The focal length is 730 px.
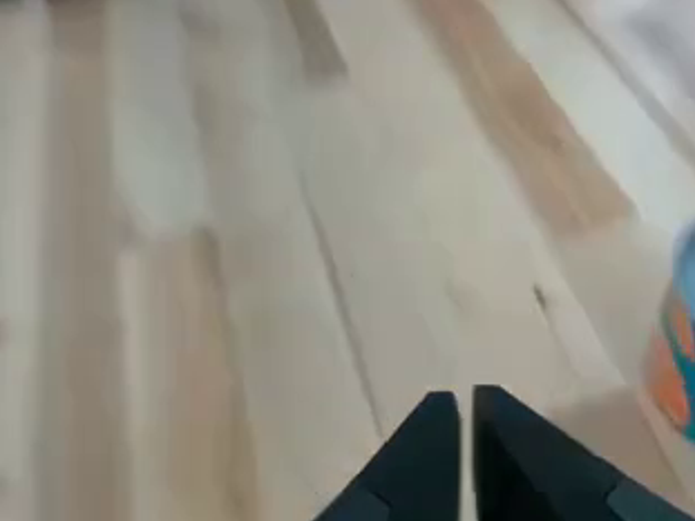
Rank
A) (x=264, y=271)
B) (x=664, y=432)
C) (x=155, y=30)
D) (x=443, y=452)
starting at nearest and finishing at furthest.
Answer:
(x=443, y=452), (x=664, y=432), (x=264, y=271), (x=155, y=30)

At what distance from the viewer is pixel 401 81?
1.280ft

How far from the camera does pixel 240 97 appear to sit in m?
0.405

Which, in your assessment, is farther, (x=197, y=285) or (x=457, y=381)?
(x=197, y=285)

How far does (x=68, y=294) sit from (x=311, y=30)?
0.699 ft

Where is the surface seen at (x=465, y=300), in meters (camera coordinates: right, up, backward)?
(0.048, -0.016, -0.287)

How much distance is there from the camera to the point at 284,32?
1.445 ft

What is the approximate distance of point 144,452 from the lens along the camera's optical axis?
26.8 centimetres

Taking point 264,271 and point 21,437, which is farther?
point 264,271

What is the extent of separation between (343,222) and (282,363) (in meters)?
0.076

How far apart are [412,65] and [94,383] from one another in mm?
231

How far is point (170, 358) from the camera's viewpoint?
0.294m

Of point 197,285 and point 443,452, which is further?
point 197,285

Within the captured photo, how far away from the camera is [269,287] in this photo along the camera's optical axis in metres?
0.311

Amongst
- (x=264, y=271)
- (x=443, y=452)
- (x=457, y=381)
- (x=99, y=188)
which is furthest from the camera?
(x=99, y=188)

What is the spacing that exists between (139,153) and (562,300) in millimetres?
231

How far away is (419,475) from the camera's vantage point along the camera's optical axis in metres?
0.074

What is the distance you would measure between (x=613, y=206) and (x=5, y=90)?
357mm

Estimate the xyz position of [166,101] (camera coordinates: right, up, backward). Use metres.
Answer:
(-0.100, 0.088, -0.413)

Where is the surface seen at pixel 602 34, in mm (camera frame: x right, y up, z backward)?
(138, 122, -388)

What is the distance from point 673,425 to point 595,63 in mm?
210

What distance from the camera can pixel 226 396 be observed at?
27.7cm

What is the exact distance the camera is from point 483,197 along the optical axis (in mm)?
323
